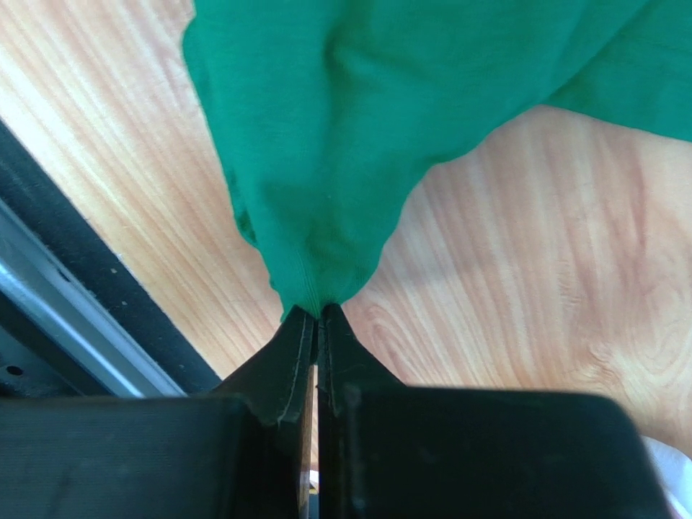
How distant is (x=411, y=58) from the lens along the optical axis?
119 millimetres

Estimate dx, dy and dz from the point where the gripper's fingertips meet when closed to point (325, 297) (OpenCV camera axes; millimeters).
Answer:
(4, -5, -4)

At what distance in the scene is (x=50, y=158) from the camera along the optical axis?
0.433ft

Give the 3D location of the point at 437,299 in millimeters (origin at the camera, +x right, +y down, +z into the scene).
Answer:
(33, 15, 173)

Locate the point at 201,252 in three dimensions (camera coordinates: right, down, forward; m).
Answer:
(-0.050, -0.002, 0.156)

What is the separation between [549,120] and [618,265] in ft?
0.213

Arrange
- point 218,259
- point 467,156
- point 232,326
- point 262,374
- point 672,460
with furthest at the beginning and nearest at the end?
point 672,460
point 232,326
point 218,259
point 467,156
point 262,374

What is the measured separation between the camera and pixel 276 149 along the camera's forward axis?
128 millimetres

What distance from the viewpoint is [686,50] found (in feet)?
0.396

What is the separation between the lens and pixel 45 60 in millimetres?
115

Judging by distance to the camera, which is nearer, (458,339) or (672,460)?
(458,339)

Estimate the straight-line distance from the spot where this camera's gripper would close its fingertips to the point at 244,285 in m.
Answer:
0.032

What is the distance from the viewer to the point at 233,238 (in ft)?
0.501

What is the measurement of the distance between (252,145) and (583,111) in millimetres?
90

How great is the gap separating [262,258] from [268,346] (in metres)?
0.049

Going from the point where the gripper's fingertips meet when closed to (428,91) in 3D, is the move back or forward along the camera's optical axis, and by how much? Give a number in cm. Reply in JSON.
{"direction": "back", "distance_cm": 2.6}

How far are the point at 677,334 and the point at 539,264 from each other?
73mm

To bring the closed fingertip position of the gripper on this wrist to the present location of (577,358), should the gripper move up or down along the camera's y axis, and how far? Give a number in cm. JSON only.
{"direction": "down", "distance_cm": 2.4}

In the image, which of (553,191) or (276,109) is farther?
(553,191)

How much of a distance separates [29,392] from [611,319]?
240 mm

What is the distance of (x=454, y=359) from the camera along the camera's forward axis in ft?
0.639

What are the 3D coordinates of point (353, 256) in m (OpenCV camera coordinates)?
(0.002, -0.001, 0.150)

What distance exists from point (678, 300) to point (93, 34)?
209mm

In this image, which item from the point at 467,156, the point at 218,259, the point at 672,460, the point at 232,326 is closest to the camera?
the point at 467,156

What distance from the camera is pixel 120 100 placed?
0.401 ft

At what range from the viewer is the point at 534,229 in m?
0.155
